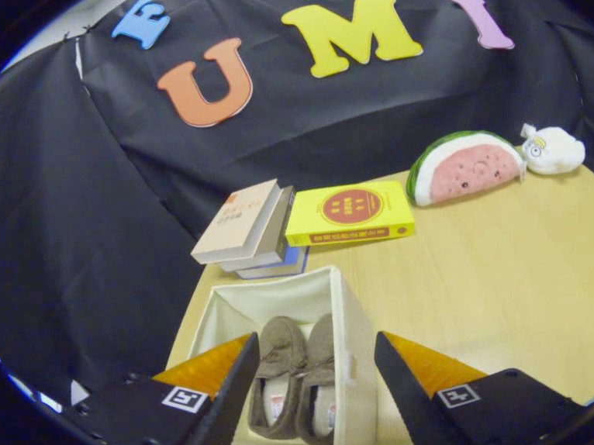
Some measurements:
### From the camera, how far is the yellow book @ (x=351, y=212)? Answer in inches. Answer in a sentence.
The camera is separated from the yellow book @ (x=351, y=212) by 21.1 in.

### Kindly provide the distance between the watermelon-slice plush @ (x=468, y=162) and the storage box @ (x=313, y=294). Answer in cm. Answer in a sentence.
The 3D distance between the watermelon-slice plush @ (x=468, y=162) and the storage box @ (x=313, y=294) comes to 44.4 cm.

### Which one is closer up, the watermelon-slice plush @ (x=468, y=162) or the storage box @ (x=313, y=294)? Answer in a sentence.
Measured from the camera, the closer of the watermelon-slice plush @ (x=468, y=162) and the storage box @ (x=313, y=294) is the storage box.

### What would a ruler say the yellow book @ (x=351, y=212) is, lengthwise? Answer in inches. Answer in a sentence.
Physically, the yellow book @ (x=351, y=212) is about 10.7 in in length.

